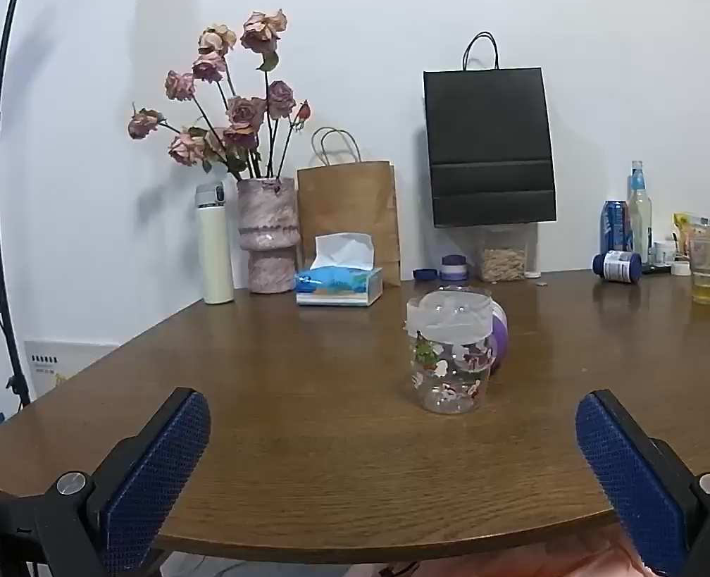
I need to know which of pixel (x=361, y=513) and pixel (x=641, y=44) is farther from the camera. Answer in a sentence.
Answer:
Pixel (x=641, y=44) is further.
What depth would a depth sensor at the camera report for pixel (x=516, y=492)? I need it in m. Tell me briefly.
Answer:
0.228 m.
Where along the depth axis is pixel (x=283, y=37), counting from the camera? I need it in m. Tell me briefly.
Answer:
0.887 m or so.
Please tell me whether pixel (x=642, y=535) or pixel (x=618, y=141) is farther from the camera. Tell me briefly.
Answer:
Pixel (x=618, y=141).
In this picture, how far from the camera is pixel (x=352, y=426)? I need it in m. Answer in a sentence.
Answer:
It's 0.331 m away.
